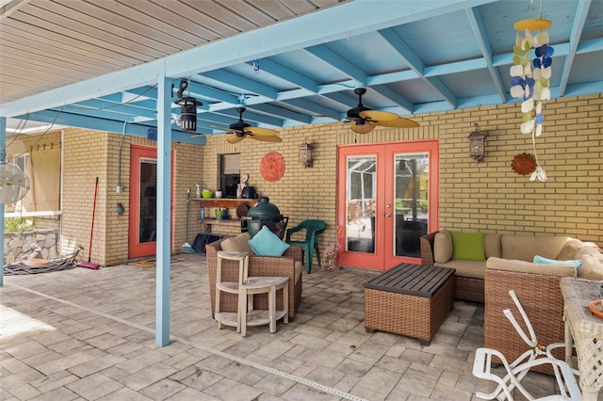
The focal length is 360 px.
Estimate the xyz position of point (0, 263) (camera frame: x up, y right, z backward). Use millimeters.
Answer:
(-941, -4521, -5414)

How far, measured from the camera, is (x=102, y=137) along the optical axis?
700 centimetres

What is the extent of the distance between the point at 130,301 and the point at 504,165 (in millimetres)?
5618

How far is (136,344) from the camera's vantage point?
341cm

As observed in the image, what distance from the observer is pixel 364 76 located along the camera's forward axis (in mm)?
4324

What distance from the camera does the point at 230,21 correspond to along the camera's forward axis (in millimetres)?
2756

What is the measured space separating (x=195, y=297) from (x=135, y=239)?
329 cm

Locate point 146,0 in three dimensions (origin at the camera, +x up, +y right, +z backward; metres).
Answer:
(1.37, -1.06, -2.47)

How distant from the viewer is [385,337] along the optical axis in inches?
143

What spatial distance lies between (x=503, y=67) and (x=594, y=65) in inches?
39.4

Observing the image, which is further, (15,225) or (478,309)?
(15,225)

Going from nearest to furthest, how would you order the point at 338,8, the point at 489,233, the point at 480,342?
the point at 338,8
the point at 480,342
the point at 489,233

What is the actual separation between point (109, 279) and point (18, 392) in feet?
11.7

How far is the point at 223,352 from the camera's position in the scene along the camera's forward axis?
10.6 ft

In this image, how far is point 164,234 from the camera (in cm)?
346

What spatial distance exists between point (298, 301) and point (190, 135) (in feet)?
17.6

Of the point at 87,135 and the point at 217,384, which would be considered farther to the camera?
the point at 87,135

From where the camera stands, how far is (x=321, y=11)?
8.41 ft

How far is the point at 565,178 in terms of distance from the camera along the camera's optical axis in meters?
4.96

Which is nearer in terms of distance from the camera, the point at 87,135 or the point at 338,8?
the point at 338,8

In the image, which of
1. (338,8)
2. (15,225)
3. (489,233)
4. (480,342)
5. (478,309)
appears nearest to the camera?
(338,8)

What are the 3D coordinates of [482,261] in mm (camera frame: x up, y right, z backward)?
(-857, 2557, -5082)

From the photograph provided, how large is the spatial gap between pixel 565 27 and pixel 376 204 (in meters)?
3.84
